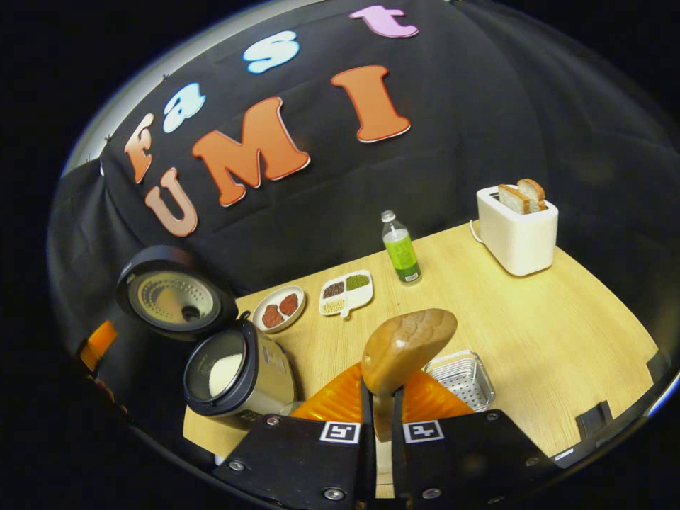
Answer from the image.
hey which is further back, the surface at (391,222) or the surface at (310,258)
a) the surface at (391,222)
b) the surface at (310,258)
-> b) the surface at (310,258)
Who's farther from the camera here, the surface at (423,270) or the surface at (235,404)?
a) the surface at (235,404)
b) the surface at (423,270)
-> b) the surface at (423,270)
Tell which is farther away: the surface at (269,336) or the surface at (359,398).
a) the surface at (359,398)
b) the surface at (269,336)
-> b) the surface at (269,336)
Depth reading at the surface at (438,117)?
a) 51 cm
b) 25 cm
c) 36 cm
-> a) 51 cm
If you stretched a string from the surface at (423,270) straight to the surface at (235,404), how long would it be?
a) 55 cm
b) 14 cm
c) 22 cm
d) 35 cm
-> a) 55 cm
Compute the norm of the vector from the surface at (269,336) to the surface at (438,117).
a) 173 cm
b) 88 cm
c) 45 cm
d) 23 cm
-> b) 88 cm
